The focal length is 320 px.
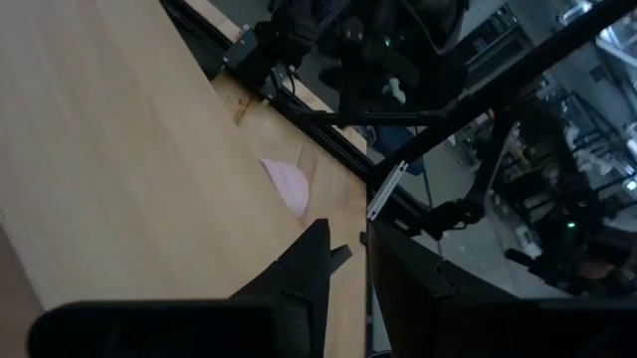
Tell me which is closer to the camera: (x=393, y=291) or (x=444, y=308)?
(x=444, y=308)

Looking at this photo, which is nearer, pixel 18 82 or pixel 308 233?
pixel 308 233

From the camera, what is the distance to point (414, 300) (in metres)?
0.07

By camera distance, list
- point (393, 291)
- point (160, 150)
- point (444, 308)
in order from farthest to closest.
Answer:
1. point (160, 150)
2. point (393, 291)
3. point (444, 308)

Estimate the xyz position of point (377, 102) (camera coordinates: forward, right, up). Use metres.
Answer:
(0.466, 0.083, 0.115)

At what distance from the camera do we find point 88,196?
0.20 meters

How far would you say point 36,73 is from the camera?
0.714ft

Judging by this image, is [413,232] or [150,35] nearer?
[150,35]

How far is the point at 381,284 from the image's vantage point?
91mm

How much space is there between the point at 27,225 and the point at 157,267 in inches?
2.76

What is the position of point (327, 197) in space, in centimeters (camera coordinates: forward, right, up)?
(64.5, 1.5, -3.0)

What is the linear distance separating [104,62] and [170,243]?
16.4 centimetres

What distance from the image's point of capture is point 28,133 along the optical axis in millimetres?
194

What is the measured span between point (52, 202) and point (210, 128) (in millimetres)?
145

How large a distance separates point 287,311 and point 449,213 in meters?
0.91

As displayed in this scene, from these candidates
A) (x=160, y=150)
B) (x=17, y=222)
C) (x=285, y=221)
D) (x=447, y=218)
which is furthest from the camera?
(x=447, y=218)

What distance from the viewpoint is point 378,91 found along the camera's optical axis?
18.09 inches

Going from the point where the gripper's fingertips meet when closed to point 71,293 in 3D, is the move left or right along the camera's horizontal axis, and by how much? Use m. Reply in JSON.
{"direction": "left", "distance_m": 0.141}

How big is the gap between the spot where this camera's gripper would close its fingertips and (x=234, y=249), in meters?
0.17

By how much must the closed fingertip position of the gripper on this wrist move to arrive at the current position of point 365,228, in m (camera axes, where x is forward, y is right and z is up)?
(0.574, 0.086, -0.078)

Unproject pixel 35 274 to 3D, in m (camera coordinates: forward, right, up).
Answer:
(0.161, -0.144, -0.047)

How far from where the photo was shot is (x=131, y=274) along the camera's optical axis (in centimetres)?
19.2

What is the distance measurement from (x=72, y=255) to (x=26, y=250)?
19 millimetres

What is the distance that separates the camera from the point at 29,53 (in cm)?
22.2

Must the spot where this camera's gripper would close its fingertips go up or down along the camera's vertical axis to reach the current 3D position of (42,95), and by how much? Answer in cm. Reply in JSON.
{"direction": "up", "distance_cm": 7.7}

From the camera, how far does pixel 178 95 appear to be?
0.30 m

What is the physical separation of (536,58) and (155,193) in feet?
2.09
